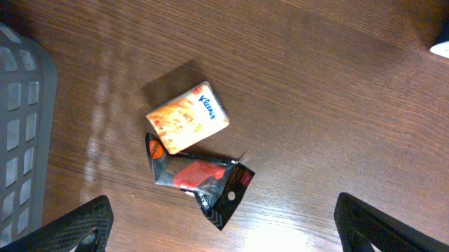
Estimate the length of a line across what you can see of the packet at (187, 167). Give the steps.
True span ≈ 13.1 cm
Opposite edges: (145, 140), (239, 202)
Span in pixels = √((239 - 145)² + (202 - 140)²) = 113 px
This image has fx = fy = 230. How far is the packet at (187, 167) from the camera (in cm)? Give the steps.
Depth = focal length · true span / span in pixels = 230 · 13.1 / 113 = 26.7 cm
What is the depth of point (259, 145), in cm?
28.4
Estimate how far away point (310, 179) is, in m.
0.298
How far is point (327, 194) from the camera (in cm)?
30.5
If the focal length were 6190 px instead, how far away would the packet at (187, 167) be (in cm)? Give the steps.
Depth = focal length · true span / span in pixels = 6190 · 13.1 / 113 = 717.6 cm
